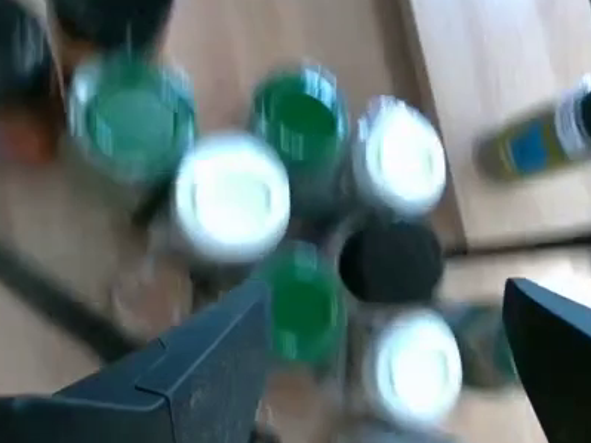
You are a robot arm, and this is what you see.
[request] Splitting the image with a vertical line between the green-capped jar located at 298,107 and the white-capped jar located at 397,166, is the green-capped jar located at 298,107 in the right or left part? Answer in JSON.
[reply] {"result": "left"}
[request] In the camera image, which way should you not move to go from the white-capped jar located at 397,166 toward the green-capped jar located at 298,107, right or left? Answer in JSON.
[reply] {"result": "right"}
